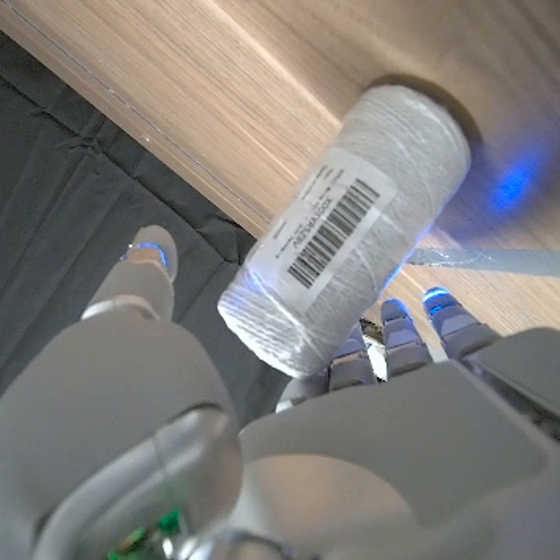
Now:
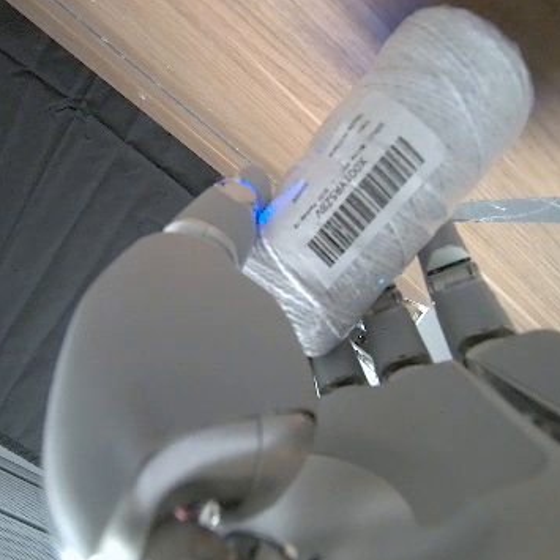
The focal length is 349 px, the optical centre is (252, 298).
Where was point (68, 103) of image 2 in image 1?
[80, 141]
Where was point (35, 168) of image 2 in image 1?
[46, 199]
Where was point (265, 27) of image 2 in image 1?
[237, 97]
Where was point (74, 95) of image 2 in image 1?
[86, 134]
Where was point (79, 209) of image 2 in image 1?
[85, 238]
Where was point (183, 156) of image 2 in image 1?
[185, 191]
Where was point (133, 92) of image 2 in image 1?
[138, 134]
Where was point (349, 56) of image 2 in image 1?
[303, 125]
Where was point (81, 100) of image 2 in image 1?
[92, 138]
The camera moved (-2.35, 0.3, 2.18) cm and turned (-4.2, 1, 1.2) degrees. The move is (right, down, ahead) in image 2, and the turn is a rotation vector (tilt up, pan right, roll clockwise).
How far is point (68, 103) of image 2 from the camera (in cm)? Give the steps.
Match in image 1: (80, 141)
Lens distortion: small, but non-square pixels can throw off triangulation
Estimated depth ≈ 74.7 cm
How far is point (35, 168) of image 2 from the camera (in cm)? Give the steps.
Match in image 1: (46, 199)
Lens distortion: small, but non-square pixels can throw off triangulation
Estimated depth ≈ 77.7 cm
